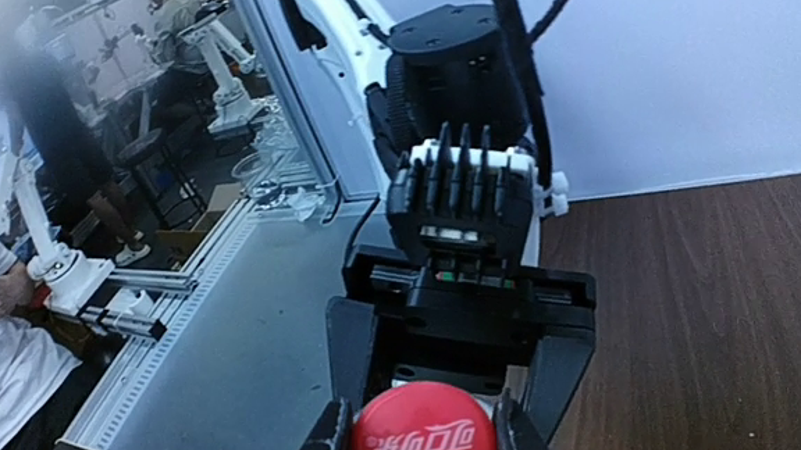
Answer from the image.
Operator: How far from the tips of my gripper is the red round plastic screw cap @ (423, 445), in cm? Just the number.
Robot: 1.4
